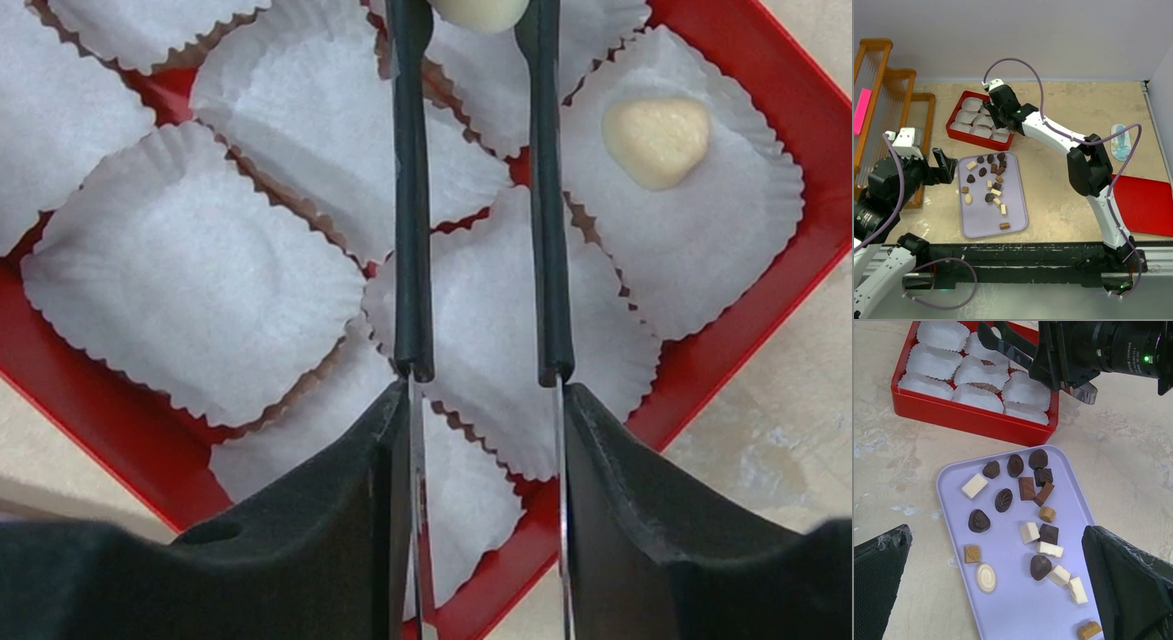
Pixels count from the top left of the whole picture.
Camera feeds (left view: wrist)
A gripper closing on the paper cups at pixel 189,271 needs an opening of about 8.4 centimeters.
Along the camera's viewing axis, the red box at pixel 848,164 is 20.5 centimeters out.
The paper cups at pixel 189,271 and the red box at pixel 848,164 are 20.1 centimeters apart.
